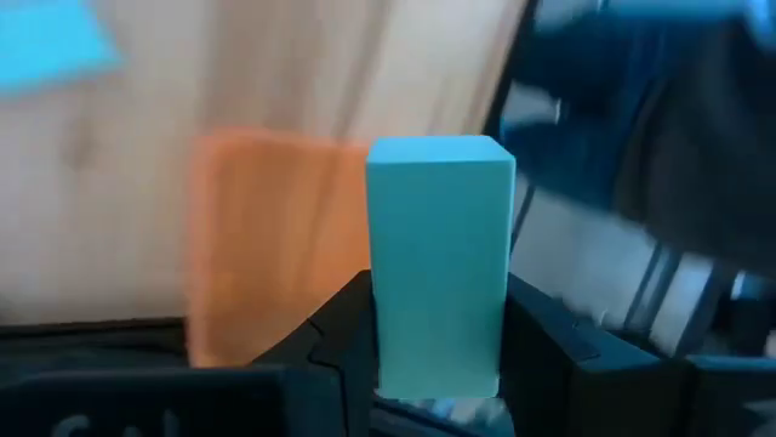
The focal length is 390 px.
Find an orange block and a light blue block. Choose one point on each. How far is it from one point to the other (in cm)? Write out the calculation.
Orange block: at (279, 236), depth: about 26.7 cm
Light blue block: at (440, 177), depth: about 7.6 cm
Gap in the image plane: about 8.8 cm
Depth gap = 26.7 - 7.6 = 19.1 cm
Distance = sqrt(gap in the image plane^2 + depth gap^2) = sqrt(8.8^2 + 19.1^2) = 21.0 cm
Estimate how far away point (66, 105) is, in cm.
17.8
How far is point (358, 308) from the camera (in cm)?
8.2
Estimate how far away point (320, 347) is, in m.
0.065
